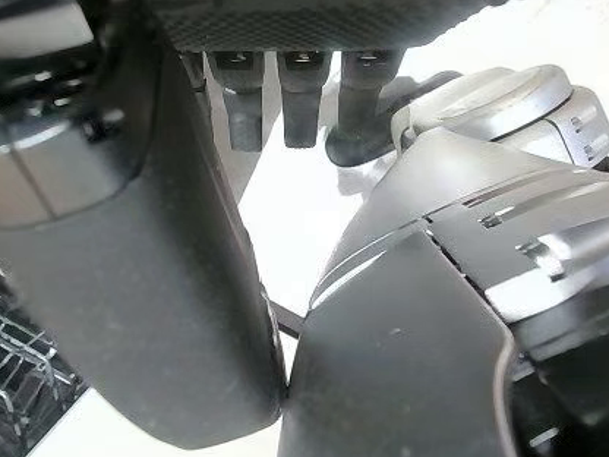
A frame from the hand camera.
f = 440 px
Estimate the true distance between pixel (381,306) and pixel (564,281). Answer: Roughly 3.2 cm
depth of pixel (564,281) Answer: Roughly 8.3 cm
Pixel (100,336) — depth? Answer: Roughly 5.9 cm
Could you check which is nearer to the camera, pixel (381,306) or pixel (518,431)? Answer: Pixel (518,431)
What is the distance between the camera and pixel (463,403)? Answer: Roughly 6.8 cm
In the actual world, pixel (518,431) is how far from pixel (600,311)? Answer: Roughly 2.3 cm
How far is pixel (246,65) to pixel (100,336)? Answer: Roughly 8.7 cm
